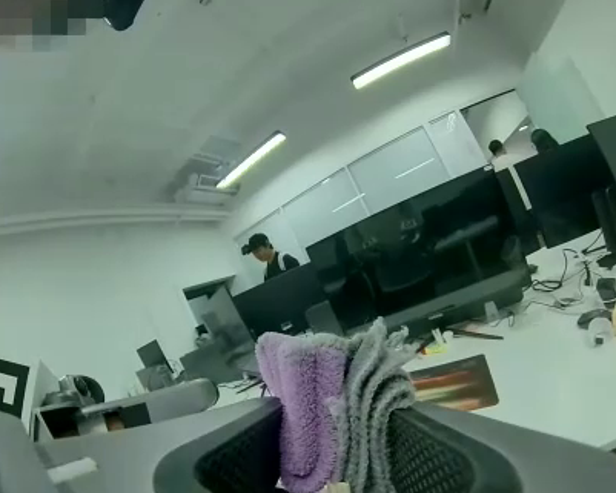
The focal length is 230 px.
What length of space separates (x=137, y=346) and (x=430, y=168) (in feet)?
14.29

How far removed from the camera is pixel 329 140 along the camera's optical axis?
10.995ft

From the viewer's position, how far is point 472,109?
2.50 metres

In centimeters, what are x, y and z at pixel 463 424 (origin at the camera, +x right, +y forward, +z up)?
(5.1, 5.3, -5.8)

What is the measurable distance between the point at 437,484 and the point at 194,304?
388.9 centimetres

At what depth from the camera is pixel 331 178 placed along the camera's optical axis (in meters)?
3.38

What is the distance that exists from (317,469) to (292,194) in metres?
3.72

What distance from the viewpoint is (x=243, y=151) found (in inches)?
149.03

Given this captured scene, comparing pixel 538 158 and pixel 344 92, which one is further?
pixel 344 92

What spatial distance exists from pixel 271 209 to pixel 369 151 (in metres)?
1.78

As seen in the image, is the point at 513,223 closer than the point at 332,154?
Yes

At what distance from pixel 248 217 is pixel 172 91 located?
2.23 metres

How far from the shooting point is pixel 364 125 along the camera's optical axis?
312.1 centimetres

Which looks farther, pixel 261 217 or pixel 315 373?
pixel 261 217

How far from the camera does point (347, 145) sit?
10.667 feet

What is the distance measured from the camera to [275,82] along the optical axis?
111.75 inches

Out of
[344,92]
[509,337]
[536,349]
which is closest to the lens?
[536,349]

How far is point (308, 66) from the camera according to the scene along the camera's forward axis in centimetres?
278.6

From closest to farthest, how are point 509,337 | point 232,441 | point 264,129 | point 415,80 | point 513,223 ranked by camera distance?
point 232,441 < point 509,337 < point 513,223 < point 415,80 < point 264,129

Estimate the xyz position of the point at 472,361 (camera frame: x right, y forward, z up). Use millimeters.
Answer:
(416, 455, -286)

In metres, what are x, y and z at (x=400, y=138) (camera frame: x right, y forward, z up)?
(1.218, 2.941, 1.508)

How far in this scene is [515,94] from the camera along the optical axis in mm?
2187

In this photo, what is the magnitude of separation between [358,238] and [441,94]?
3273 mm
